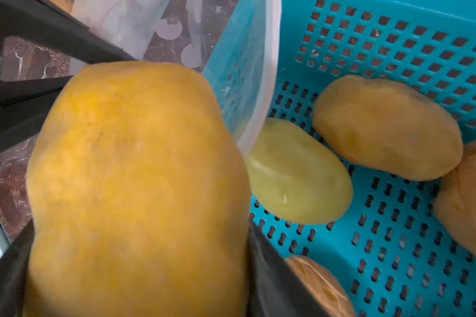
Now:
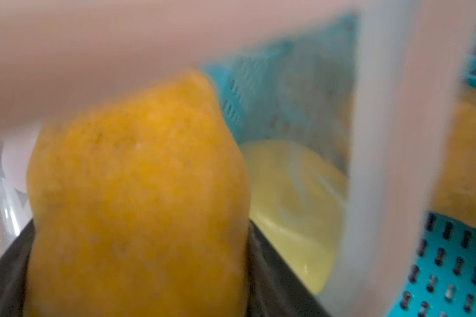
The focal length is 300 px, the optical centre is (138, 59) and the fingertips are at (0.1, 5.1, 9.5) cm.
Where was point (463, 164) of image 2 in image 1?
[388, 126]
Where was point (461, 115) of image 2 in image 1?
[385, 95]
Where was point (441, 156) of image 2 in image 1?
[374, 121]
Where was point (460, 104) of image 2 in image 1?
[386, 89]
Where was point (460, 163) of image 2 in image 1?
[385, 125]
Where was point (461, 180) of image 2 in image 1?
[387, 137]
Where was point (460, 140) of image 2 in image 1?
[385, 110]
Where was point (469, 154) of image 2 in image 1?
[391, 119]
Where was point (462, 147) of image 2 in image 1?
[386, 115]
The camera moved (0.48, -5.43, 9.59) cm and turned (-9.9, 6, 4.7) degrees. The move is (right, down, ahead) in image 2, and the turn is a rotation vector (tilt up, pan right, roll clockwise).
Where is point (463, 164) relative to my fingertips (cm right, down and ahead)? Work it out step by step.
Match in image 1: (388, 126)
Lens distortion: small
Without the rotation = (388, 126) rotated by (9.9, -6, -4.7) degrees = (337, 53)
Parallax in x = 337 - 463 = -126 px
Pixels from centre = 337 - 138 = 199 px
Depth = (focal length * move right - pixels from centre * move ahead) / parallax = (300 * 0.48 - 199 * 9.59) / (-126) = (144 - 1908.41) / (-126) = -1764.41 / (-126) = 14.0 cm
Right of the camera ≈ 15.2 cm
Down from the camera ≈ 4.6 cm
From the fingertips = (right, down, depth) - fingertips = (15.2, 4.6, 14.0) - (0.1, 5.1, 9.5) = (15.1, -0.5, 4.5) cm
Would closing now pinch that exact spot? no
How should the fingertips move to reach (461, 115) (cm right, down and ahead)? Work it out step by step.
Match in image 1: (385, 95)
Lens distortion: small
Without the rotation = (385, 95) rotated by (9.9, -6, -4.7) degrees = (336, 25)
Parallax in x = 336 - 461 = -125 px
Pixels from centre = 336 - 138 = 198 px
Depth = (focal length * move right - pixels from centre * move ahead) / parallax = (300 * 0.48 - 198 * 9.59) / (-125) = (144 - 1898.82) / (-125) = -1754.82 / (-125) = 14.0 cm
Right of the camera ≈ 15.1 cm
Down from the camera ≈ 2.4 cm
From the fingertips = (right, down, depth) - fingertips = (15.1, 2.4, 14.0) - (0.1, 5.1, 9.5) = (15.0, -2.7, 4.5) cm
Would closing now pinch that exact spot? no
